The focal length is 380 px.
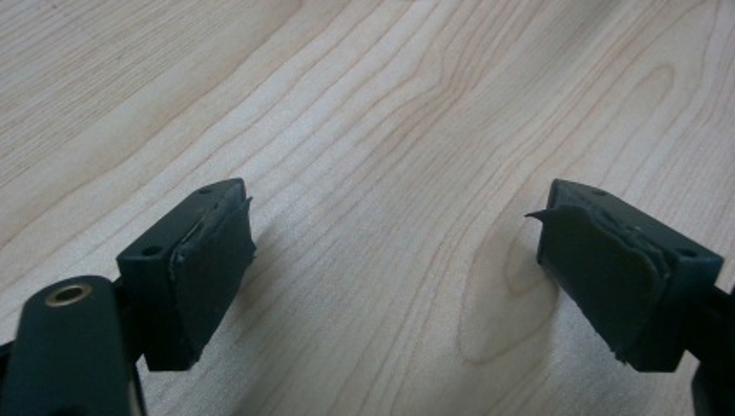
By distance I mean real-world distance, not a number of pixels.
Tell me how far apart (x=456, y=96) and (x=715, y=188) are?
0.265ft

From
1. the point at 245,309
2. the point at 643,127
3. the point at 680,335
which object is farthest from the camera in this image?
the point at 643,127

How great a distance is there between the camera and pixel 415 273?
99mm

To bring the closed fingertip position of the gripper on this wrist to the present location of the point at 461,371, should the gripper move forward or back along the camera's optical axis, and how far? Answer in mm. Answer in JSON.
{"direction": "back", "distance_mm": 23}

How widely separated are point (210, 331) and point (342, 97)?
8.1cm

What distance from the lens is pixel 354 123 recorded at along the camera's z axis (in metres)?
0.12

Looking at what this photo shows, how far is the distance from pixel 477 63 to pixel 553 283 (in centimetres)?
7.8

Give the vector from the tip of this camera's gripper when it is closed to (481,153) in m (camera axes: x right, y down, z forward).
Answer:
(0.025, -0.023, 0.002)

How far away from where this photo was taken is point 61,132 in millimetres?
117

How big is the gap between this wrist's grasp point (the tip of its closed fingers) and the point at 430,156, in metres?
0.02

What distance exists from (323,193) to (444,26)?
8.0 centimetres

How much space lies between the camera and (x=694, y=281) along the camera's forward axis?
60 millimetres

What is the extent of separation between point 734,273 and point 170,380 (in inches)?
5.80

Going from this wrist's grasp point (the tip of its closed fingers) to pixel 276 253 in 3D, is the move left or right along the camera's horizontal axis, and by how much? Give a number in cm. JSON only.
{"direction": "left", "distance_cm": 3.5}

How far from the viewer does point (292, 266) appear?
100 millimetres

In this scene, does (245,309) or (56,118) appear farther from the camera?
(56,118)

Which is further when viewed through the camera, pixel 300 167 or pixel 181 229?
pixel 300 167

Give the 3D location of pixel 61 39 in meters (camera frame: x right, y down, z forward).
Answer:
(-0.110, -0.061, 0.134)

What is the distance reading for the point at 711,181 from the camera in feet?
0.36

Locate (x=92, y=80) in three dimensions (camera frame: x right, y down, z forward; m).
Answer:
(-0.093, -0.043, 0.126)

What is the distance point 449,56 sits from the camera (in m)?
0.13

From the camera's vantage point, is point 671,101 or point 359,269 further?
point 671,101

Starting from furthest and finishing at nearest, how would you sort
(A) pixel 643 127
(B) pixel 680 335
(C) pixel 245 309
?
(A) pixel 643 127 > (C) pixel 245 309 > (B) pixel 680 335

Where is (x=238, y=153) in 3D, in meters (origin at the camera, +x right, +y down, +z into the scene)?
(-0.039, -0.016, 0.114)

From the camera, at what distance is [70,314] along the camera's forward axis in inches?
2.23

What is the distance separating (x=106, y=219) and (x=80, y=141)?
31mm

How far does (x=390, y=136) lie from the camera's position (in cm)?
11.7
